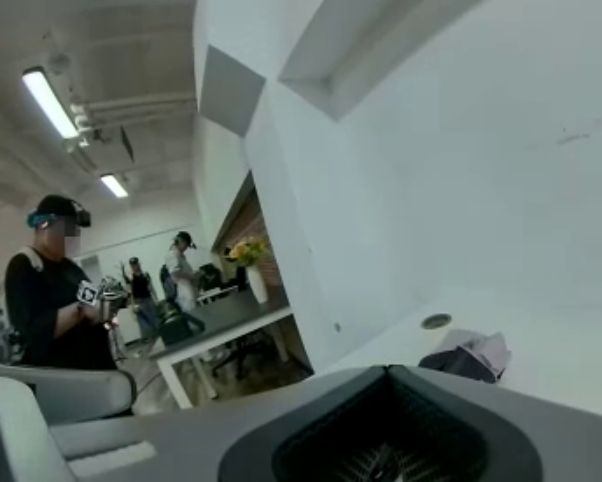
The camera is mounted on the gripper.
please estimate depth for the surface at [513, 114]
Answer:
30.2 cm
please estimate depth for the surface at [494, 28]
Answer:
28.0 cm
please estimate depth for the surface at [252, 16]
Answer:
72.4 cm
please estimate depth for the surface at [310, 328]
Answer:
93.1 cm
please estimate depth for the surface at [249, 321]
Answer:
128.4 cm
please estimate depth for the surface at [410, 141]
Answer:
52.4 cm
